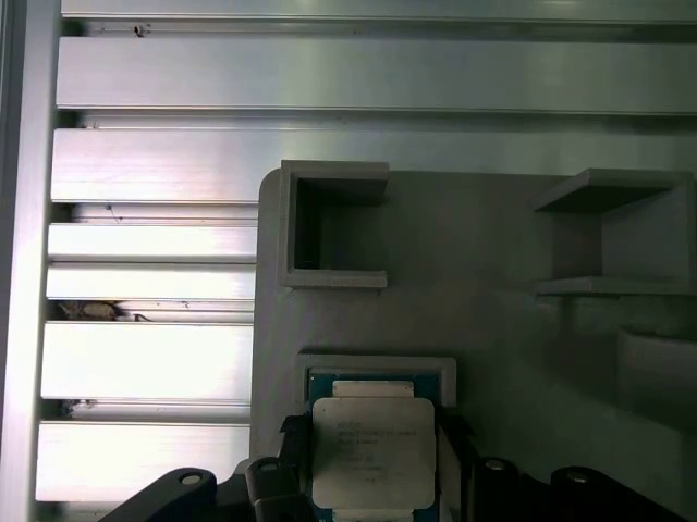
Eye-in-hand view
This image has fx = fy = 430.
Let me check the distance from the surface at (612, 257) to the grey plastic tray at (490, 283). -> Approximately 0.046 meters
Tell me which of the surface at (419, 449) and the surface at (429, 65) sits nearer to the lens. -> The surface at (419, 449)
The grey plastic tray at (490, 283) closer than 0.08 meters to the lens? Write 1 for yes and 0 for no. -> 0
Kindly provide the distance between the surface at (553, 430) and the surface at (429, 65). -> Approximately 0.154 meters
